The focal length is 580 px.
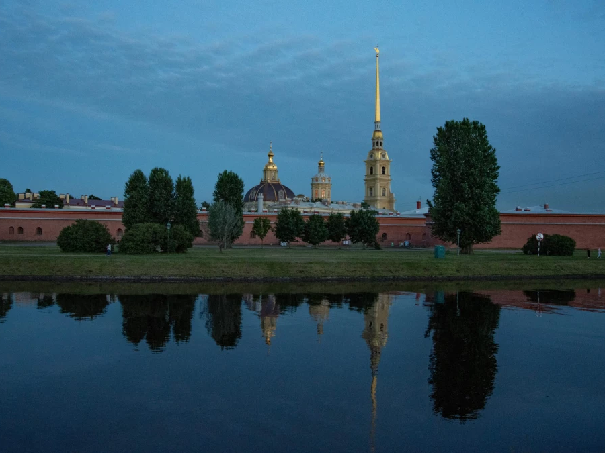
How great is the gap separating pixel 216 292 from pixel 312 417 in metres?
15.3

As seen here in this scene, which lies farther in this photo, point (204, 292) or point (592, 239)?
point (592, 239)

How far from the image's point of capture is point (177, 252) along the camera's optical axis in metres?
38.3

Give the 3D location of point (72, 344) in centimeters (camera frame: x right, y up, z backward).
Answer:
(-552, -284, -1379)

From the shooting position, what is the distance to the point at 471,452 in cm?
809

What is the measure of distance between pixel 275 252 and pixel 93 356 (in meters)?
30.6

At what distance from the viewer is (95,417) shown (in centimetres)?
904

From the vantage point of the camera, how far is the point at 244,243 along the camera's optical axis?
58057mm

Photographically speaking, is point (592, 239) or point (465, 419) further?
point (592, 239)

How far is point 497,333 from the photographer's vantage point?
52.7ft

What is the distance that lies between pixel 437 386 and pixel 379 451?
10.7 ft

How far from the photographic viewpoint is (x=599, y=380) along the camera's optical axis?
1156 centimetres

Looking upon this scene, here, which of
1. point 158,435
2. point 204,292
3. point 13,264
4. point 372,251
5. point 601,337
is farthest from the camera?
point 372,251

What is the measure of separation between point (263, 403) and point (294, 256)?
90.0 ft

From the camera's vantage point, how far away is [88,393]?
10.1 m

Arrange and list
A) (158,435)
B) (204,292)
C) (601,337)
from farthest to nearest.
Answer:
(204,292) → (601,337) → (158,435)

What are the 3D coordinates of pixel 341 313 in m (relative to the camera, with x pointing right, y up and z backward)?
(1.30, -2.87, -19.17)

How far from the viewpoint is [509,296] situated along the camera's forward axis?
79.6 ft

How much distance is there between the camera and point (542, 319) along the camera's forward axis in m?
18.7

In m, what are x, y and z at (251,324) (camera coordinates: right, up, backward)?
(-1.49, -2.84, -16.72)

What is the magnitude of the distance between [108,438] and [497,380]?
7343 millimetres

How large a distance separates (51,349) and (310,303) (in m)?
10.2

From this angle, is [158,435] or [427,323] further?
[427,323]
